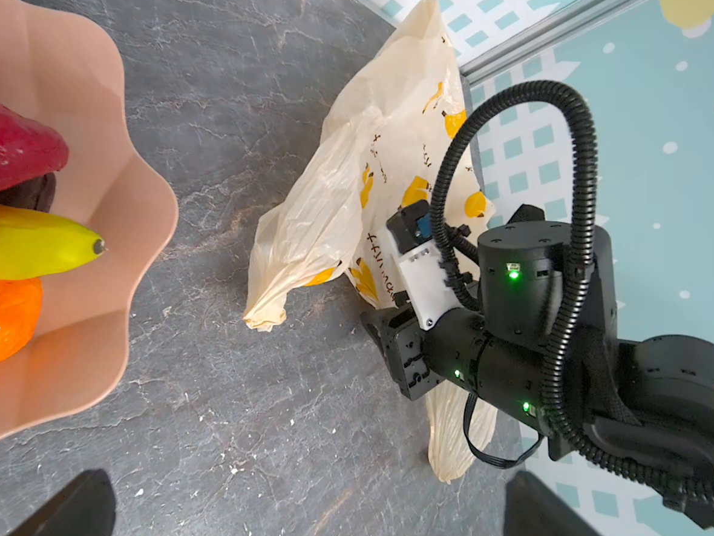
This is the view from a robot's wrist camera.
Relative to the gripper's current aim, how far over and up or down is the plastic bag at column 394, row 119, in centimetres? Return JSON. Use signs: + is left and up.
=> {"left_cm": -9.2, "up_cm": 3.0}
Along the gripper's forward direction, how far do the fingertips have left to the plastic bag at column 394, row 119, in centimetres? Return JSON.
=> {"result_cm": 34.3}
